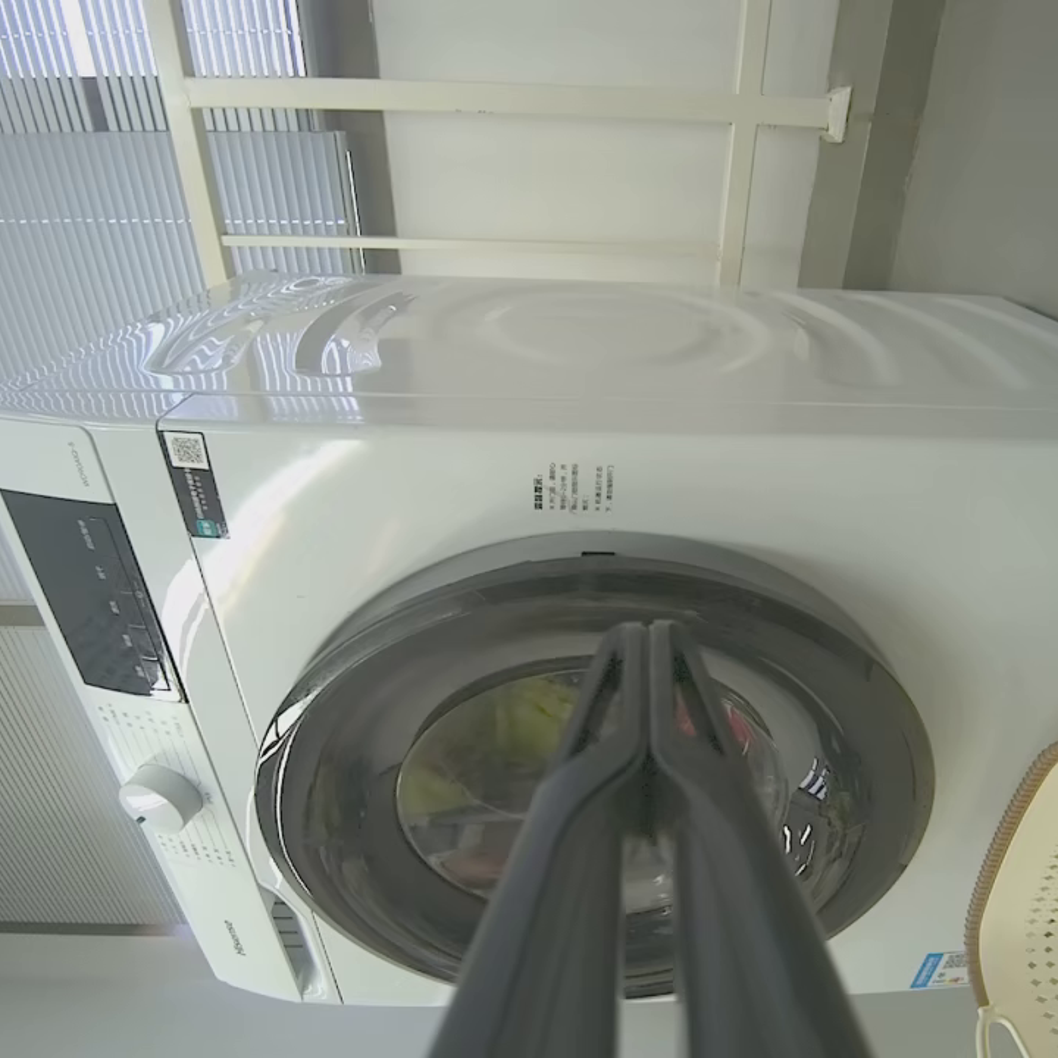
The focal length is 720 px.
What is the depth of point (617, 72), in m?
0.956
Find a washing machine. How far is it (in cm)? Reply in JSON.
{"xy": [354, 482], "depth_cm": 38.7}
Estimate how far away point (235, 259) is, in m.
1.046
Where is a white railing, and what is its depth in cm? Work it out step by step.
Position in the image: (739, 108)
Opposite edges: (172, 142), (756, 142)
Size in pixels = 756 − 172 = 584 px
Actual size ≈ 76.3 cm
Depth = focal length × actual size ÷ size in pixels = 720 × 76.3 ÷ 584 = 94.1 cm
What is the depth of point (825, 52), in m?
0.953
